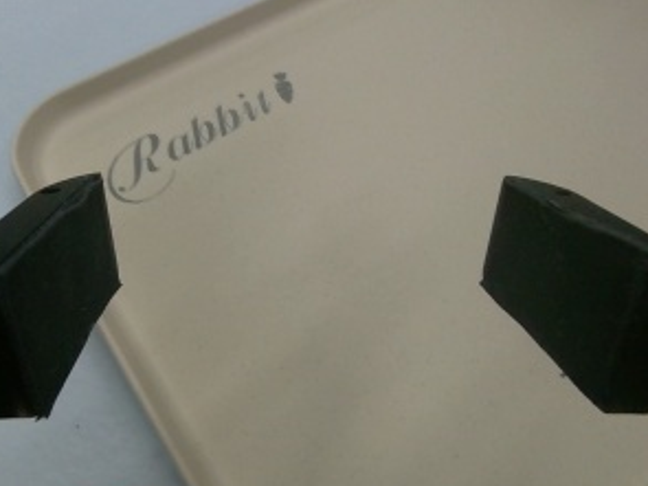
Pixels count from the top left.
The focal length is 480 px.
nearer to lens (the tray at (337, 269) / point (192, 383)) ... Point (192, 383).
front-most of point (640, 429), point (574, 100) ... Point (640, 429).
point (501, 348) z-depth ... 7.3 inches.
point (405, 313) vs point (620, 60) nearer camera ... Point (405, 313).
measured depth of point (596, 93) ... 9.9 inches.
